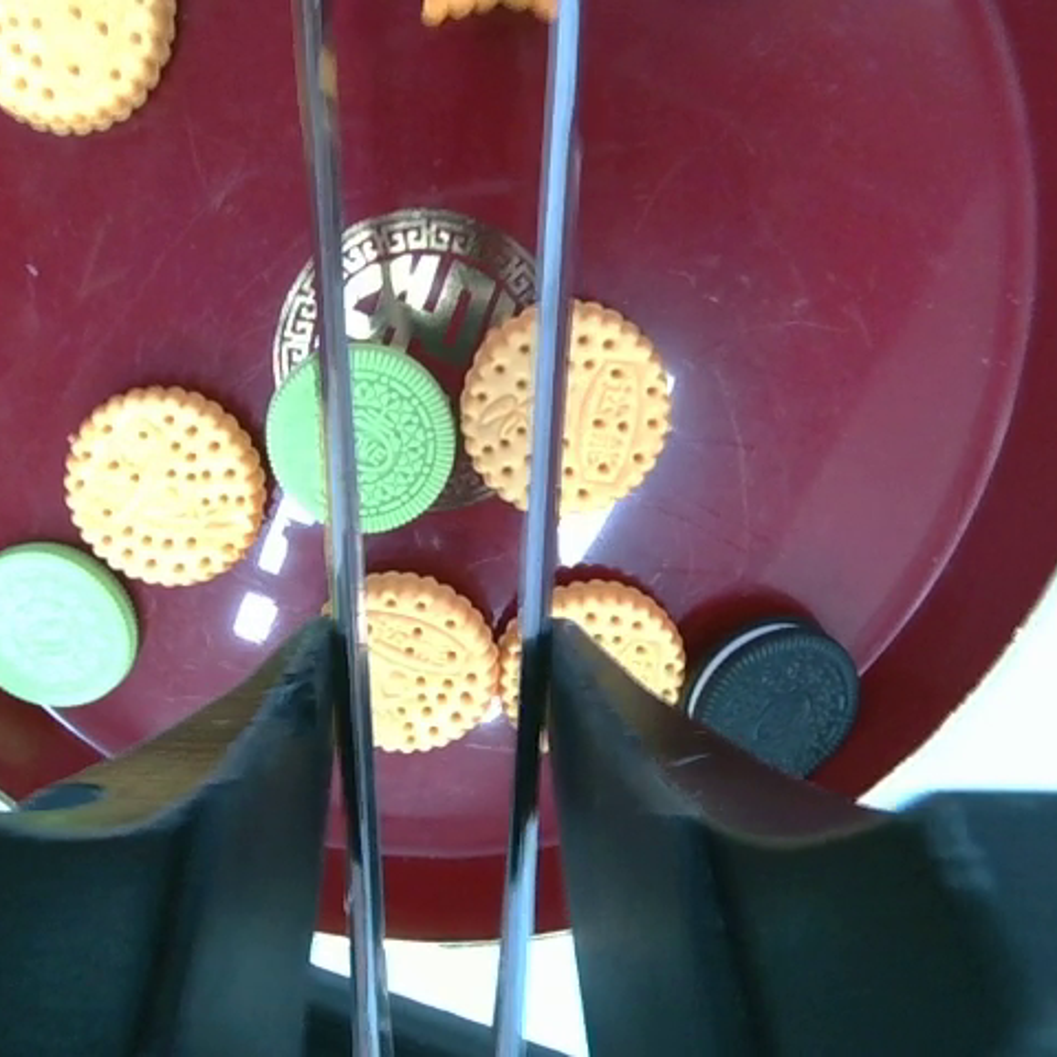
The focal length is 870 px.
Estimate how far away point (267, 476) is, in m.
0.209
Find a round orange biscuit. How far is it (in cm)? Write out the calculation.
Location: (166, 483)
Edges: (67, 486), (265, 486)
Apparent span = 265 − 67 = 198 px
True span ≈ 4.7 cm
Distance = focal length × true span / apparent span = 870 × 4.7 / 198 = 20.7 cm
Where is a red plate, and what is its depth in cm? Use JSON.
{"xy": [862, 214], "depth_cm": 18.9}
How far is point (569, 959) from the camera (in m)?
0.069
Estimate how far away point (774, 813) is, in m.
0.035
